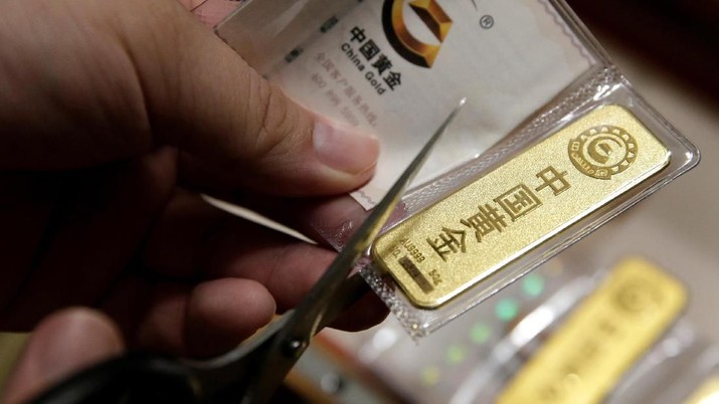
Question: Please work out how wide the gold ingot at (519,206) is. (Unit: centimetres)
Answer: 1.6 cm.

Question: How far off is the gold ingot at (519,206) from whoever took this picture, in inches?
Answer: 7.7 in.

